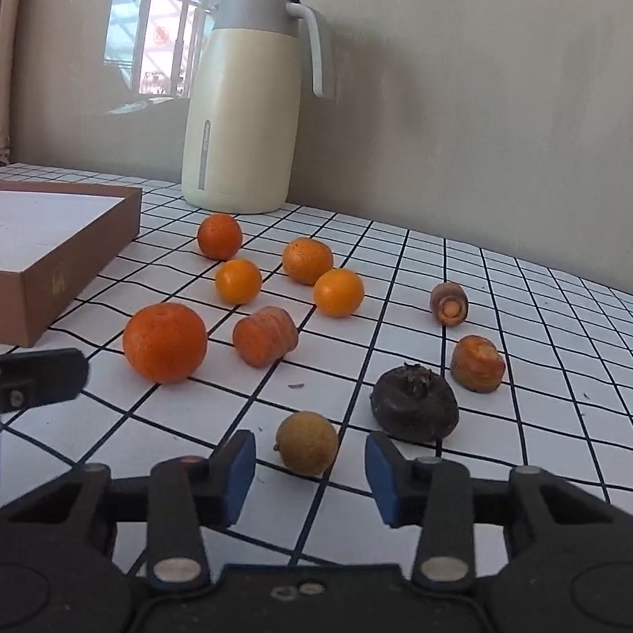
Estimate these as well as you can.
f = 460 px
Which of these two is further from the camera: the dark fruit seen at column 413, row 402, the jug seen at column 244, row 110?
the jug
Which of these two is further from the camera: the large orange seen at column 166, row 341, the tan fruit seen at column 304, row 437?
the large orange
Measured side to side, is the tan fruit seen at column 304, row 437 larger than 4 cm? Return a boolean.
false
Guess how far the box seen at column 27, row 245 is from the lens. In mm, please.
around 351 mm
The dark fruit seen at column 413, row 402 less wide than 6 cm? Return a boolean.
true
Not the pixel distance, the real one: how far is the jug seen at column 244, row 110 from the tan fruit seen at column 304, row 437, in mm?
around 405 mm
